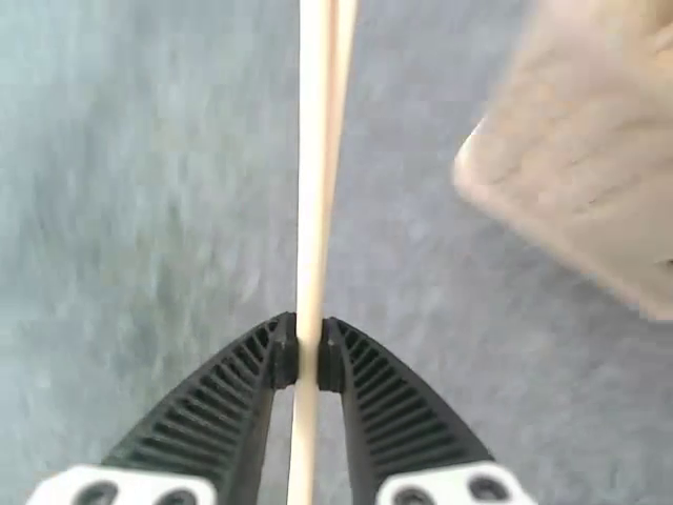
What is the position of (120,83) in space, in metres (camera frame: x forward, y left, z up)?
(0.290, 0.138, 0.103)

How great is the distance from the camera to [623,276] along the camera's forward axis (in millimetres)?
234

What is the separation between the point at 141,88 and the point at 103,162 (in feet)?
0.17

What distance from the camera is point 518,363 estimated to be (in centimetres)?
25.1

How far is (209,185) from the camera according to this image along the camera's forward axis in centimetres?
27.9

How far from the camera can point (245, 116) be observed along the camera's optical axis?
0.28 metres

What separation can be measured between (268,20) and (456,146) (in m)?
0.14

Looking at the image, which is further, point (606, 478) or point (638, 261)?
point (606, 478)

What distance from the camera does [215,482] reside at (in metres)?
0.08

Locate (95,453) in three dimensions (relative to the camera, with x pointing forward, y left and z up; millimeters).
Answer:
(268, 142, -113)

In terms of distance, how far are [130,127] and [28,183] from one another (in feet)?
0.24

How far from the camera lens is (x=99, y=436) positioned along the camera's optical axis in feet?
0.88

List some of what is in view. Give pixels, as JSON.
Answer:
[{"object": "chopsticks", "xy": [317, 157]}]

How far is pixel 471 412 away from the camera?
250 mm

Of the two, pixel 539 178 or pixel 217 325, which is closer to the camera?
pixel 539 178

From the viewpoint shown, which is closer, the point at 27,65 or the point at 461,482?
the point at 461,482

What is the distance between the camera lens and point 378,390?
10.1 centimetres

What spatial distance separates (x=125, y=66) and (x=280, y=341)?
24.9cm
